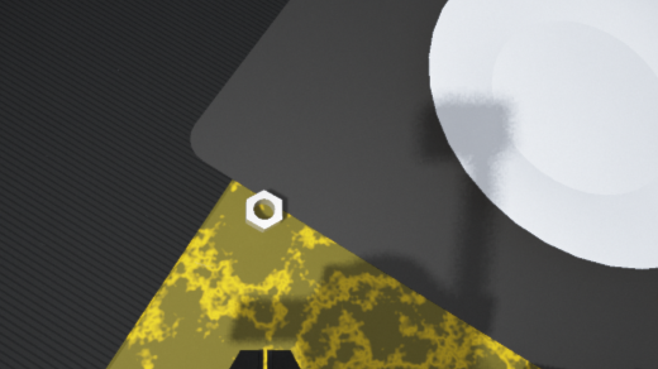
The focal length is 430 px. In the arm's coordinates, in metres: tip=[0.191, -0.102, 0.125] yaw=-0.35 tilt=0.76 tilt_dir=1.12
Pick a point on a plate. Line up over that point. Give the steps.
Plate: at (567, 102)
Going straight down, the gripper lands at: (249, 355)
Offset right in the image: about 0.208 m
Offset up in the image: about 0.162 m
Image right, in the arm's axes = (cos(yaw), sin(yaw)) = (cos(-0.35), sin(-0.35)) = (0.939, -0.343)
Image up, in the arm's axes = (-sin(yaw), cos(yaw)) = (0.343, 0.939)
Move = offset right * image right + offset up * image up = 0.208 * (0.939, -0.343) + 0.162 * (0.343, 0.939) = (0.251, 0.081) m
New position = tip + move = (0.191, -0.102) + (0.251, 0.081) = (0.442, -0.021) m
Distance to move = sqrt(0.251^2 + 0.081^2) = 0.264 m
Lined up to begin with (within 0.02 m)? 0.264 >= 0.02, so no
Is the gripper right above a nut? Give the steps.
Nut: at (268, 201)
Going straight down, the gripper lands at: (249, 355)
Offset right in the image: about 0.008 m
Offset up in the image: about 0.083 m
Image right, in the arm's axes = (cos(yaw), sin(yaw)) = (cos(-0.35), sin(-0.35)) = (0.939, -0.343)
Image up, in the arm's axes = (-sin(yaw), cos(yaw)) = (0.343, 0.939)
Move = offset right * image right + offset up * image up = 0.008 * (0.939, -0.343) + 0.083 * (0.343, 0.939) = (0.036, 0.075) m
New position = tip + move = (0.191, -0.102) + (0.036, 0.075) = (0.227, -0.027) m
Distance to move = sqrt(0.036^2 + 0.075^2) = 0.083 m
Lined up (within 0.02 m)? 0.083 >= 0.02, so no
